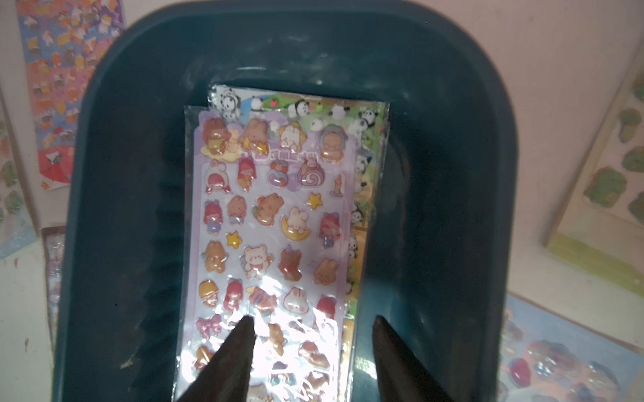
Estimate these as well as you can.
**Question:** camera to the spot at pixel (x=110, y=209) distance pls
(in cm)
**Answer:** 11.5 cm

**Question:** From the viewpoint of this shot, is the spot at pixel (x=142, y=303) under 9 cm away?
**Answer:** no

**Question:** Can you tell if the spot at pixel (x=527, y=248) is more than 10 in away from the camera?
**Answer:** no

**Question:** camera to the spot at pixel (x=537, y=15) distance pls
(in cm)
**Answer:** 12.5 cm

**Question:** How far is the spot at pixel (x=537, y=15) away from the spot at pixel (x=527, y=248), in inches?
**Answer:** 4.8 in

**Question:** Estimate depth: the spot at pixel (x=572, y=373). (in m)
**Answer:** 0.121 m

